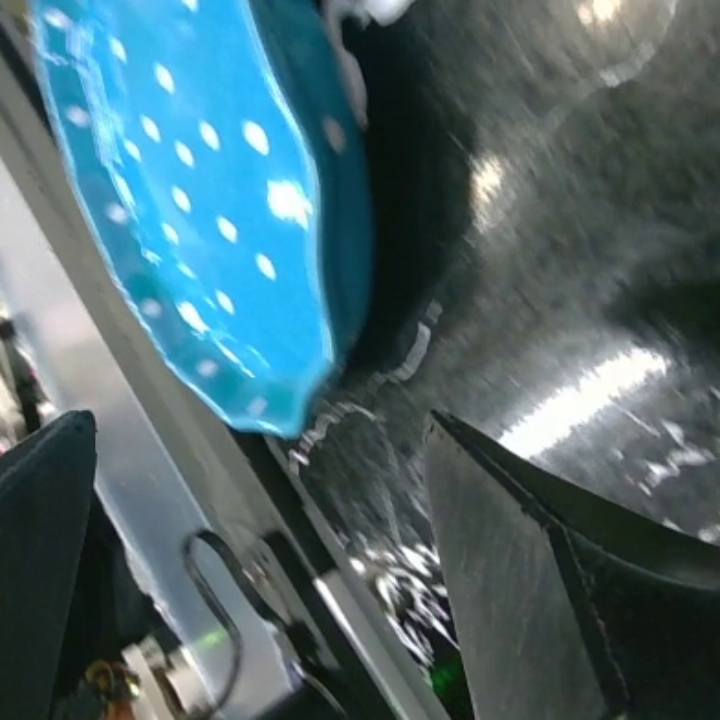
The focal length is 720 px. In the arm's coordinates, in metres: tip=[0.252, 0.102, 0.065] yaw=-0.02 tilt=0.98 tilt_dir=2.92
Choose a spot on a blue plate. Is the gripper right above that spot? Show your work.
Blue plate: at (206, 125)
Where the gripper would land: (464, 320)
Error right in the image ≈ -0.105 m
Error up in the image ≈ 0.014 m
Image right, in the arm's axes = (cos(yaw), sin(yaw)) = (cos(-0.02), sin(-0.02)) = (1.000, -0.020)
Image up, in the arm's axes = (-sin(yaw), cos(yaw)) = (0.020, 1.000)
Move = error right × image right + error up × image up = -0.105 × (1.000, -0.020) + 0.014 × (0.020, 1.000) = (-0.105, 0.016) m
Goal = tip + move = (0.252, 0.102) + (-0.105, 0.016) = (0.147, 0.118) m
Length of the move = √((-0.105)² + 0.016²) = 0.106 m
Lined up (within 0.02 m)? 0.106 ≥ 0.02, so no
